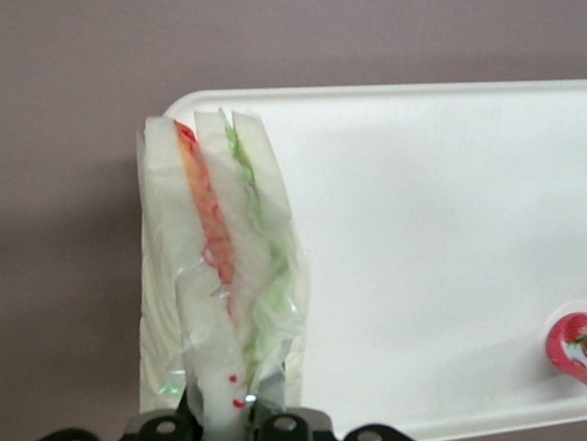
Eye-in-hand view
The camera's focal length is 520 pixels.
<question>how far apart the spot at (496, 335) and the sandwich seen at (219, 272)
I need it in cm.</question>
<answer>32.9 centimetres.</answer>
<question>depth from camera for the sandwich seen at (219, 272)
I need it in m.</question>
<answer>0.134 metres.</answer>
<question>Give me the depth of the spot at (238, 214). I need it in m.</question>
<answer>0.144 metres.</answer>
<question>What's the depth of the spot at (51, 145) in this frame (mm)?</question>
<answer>327 millimetres.</answer>
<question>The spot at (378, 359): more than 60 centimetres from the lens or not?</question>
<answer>No.</answer>
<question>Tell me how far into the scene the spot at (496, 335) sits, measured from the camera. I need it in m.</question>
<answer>0.402 metres.</answer>
